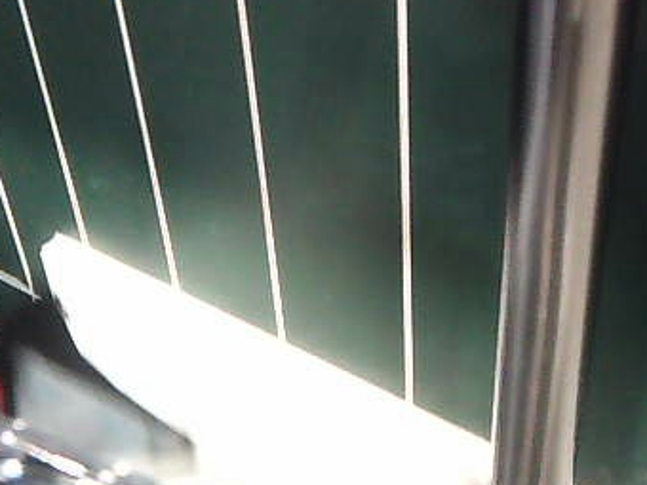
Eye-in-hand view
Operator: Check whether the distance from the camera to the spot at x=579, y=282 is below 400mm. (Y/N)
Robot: Y
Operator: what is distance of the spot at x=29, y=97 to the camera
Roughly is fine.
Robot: The depth is 480mm.
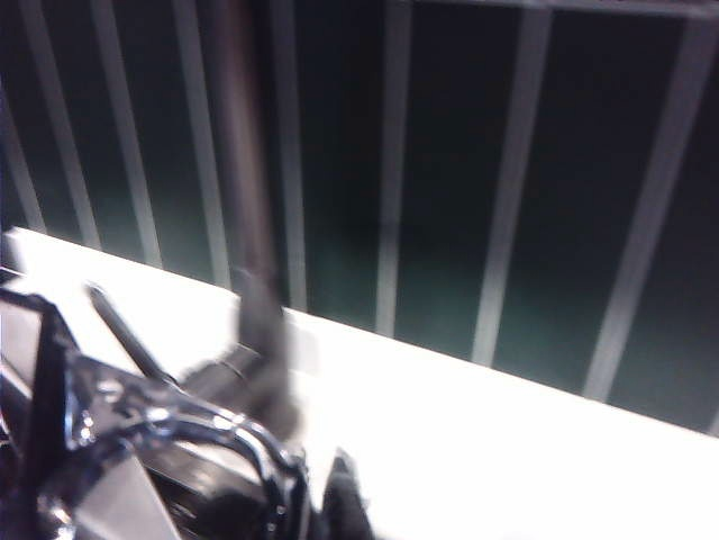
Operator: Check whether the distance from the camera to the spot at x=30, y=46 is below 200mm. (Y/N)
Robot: N
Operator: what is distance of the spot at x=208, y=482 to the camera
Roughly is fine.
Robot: The depth is 347mm.
